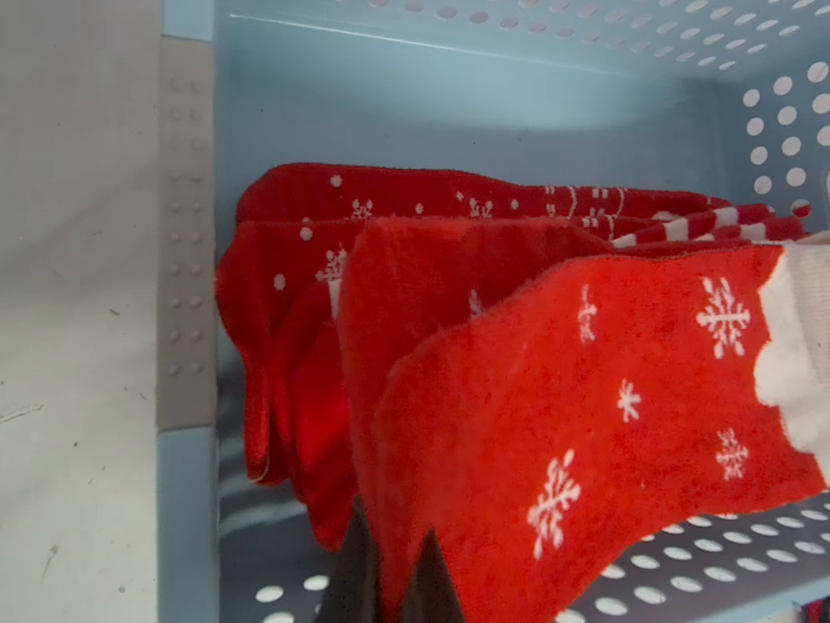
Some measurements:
Q1. To shove the snowflake sock seen at [653, 392] toward the middle of the image, which side of it do you press on, right or left?
A1. right

Q2. Assuming grippers parked at each side edge of the image and the closer one picks things up, will the left gripper pick up the snowflake sock seen at [653, 392]?
A2. no

